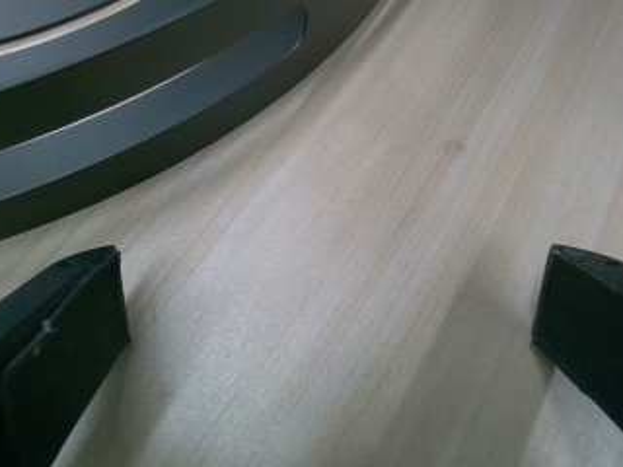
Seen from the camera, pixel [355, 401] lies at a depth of 3.6 inches.
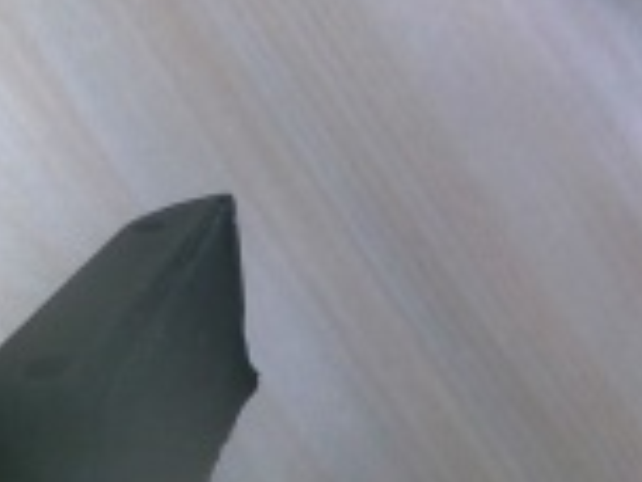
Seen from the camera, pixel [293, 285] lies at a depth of 7.4 inches.
